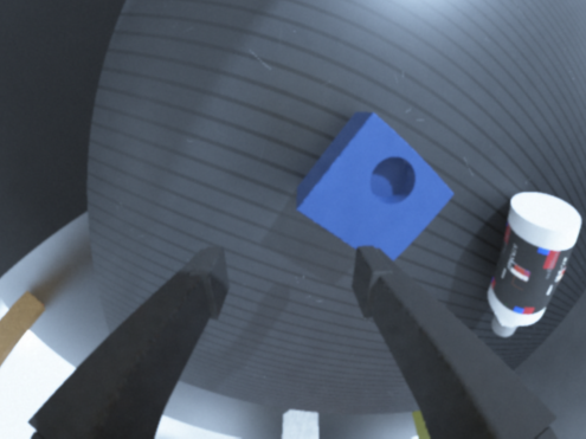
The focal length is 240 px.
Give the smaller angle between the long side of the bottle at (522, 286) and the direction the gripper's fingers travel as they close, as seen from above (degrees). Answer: About 78 deg
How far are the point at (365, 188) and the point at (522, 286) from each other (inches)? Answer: About 6 in
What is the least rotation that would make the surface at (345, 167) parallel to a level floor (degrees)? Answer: About 0 deg
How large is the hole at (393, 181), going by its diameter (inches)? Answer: About 1 in
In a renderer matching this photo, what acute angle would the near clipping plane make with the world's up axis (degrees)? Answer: About 64 deg
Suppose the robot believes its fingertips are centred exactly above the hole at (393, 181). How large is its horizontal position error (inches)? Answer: About 2 in
